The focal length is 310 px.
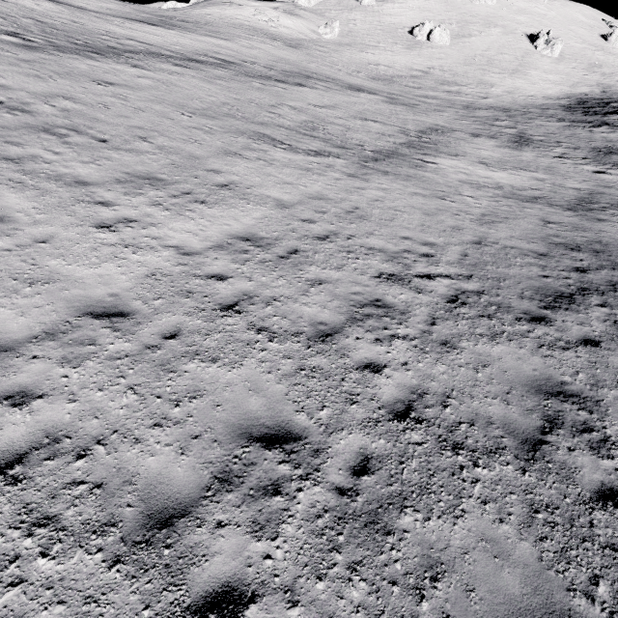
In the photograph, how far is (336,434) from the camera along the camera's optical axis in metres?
5.04

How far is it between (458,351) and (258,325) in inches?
174

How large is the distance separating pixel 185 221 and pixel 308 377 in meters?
5.94

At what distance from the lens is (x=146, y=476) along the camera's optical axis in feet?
13.6

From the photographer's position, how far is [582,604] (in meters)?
3.77

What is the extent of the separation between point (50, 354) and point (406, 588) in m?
6.29

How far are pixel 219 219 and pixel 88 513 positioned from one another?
7.50 meters

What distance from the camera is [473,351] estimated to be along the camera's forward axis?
22.7ft

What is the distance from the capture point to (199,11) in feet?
163

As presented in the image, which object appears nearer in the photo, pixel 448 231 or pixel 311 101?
pixel 448 231

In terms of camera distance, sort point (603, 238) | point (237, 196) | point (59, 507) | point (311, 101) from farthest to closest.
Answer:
1. point (311, 101)
2. point (603, 238)
3. point (237, 196)
4. point (59, 507)

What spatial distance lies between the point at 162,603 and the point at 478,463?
15.3 feet

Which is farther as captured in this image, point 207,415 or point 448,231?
point 448,231

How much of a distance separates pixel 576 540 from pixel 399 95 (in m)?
42.0

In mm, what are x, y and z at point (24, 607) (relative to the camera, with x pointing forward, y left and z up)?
(3137, 2887, -3034)

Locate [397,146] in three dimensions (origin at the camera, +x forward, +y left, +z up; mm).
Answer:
(18641, -5330, 9815)

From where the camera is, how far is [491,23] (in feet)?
219

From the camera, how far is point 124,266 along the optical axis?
7.09m

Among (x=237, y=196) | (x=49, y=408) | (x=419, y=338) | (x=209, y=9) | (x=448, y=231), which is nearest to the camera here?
(x=49, y=408)

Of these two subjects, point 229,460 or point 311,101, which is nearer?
point 229,460

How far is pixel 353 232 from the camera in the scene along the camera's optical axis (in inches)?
400

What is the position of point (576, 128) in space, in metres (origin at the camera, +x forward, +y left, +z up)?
(32.41, -28.10, 18.89)

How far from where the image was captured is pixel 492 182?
1642 centimetres
